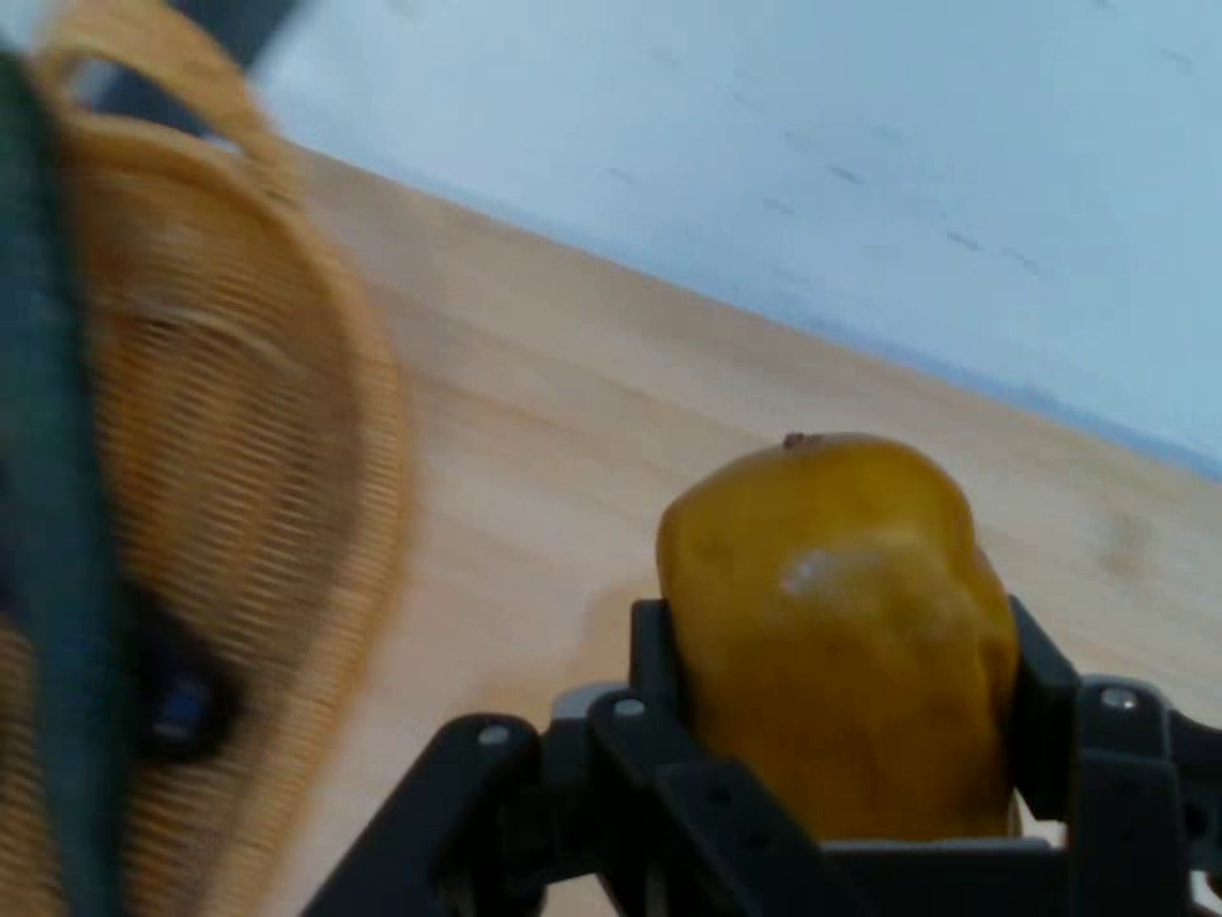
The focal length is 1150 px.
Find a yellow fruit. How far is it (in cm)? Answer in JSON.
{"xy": [846, 639], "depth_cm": 15.1}
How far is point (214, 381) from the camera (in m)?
0.476
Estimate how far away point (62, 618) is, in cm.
38.9
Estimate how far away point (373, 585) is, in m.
0.377
